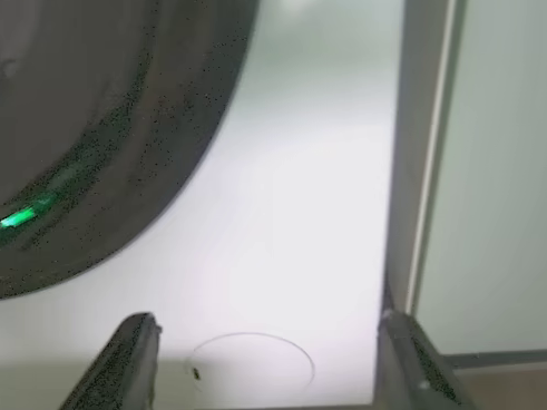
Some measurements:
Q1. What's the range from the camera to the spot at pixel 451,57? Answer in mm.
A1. It's roughly 317 millimetres from the lens.

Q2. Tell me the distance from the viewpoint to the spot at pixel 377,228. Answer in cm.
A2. 37.3 centimetres from the camera.

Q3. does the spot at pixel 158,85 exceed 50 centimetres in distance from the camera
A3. no

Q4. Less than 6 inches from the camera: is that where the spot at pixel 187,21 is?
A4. no

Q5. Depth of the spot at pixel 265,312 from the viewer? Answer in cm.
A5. About 42.0 centimetres from the camera.

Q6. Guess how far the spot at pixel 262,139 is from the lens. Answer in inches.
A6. 12.9 inches from the camera.

